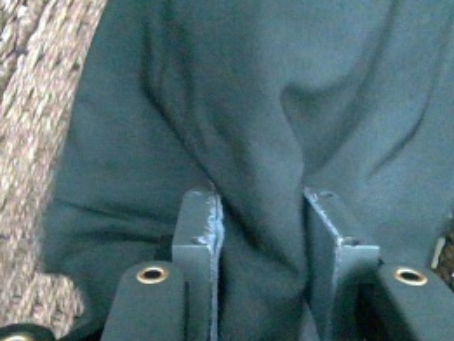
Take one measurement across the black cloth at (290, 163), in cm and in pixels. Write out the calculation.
Actual size ≈ 15.1 cm
Edges: (79, 91), (447, 218)
Size in pixels = √((447 - 79)² + (218 - 91)²) = 389 px
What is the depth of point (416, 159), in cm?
13.9
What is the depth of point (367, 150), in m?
0.129
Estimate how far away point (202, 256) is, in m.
0.073
